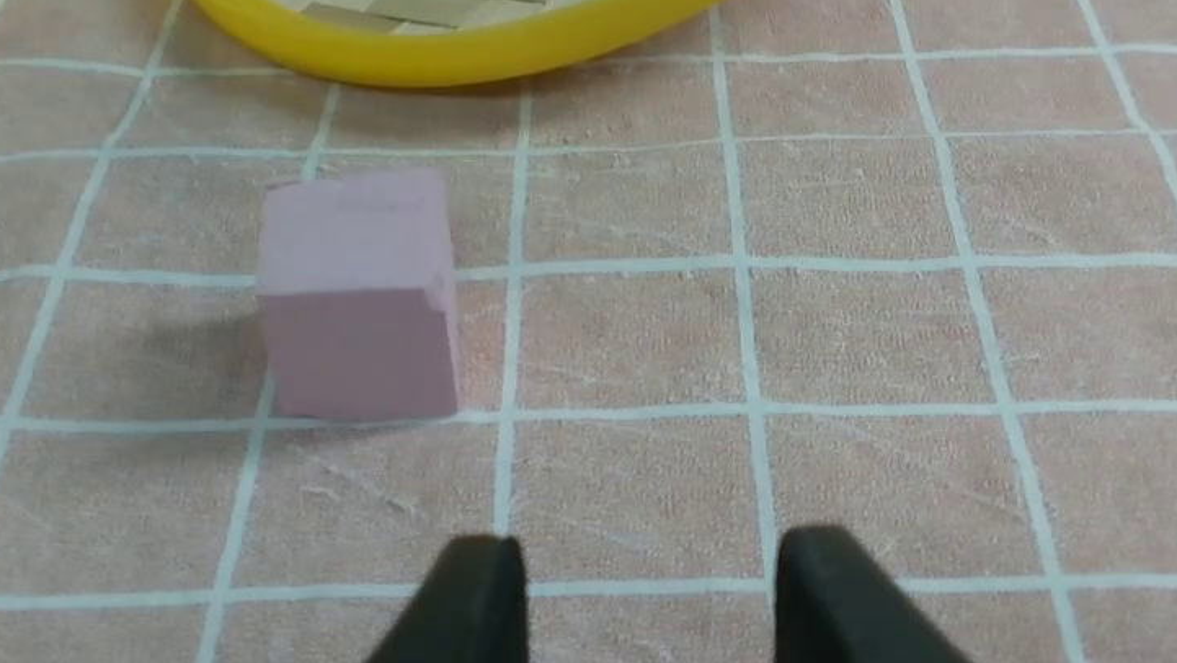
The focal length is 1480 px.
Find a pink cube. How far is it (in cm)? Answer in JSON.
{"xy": [355, 242], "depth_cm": 27.2}
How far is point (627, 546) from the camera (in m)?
0.261
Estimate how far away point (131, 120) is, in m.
0.361
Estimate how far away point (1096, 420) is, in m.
0.278
